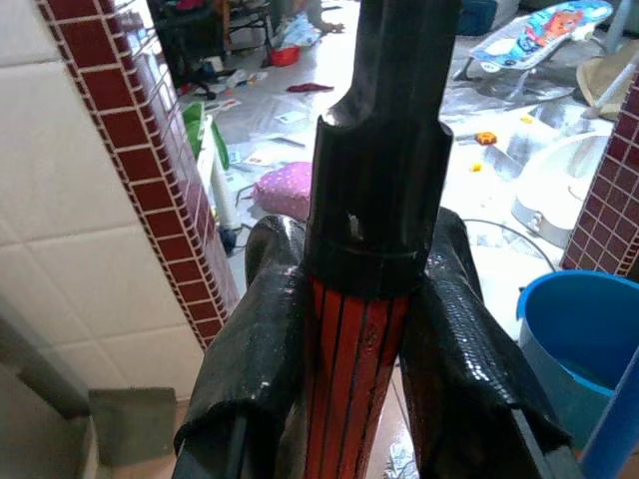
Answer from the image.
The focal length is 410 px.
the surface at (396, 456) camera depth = 772 millimeters.
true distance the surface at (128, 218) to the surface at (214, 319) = 240 millimeters.
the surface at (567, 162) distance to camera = 1256 millimeters.
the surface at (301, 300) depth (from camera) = 70 millimeters.
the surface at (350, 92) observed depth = 64 millimeters.
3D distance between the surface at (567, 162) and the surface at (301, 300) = 1430 millimeters.
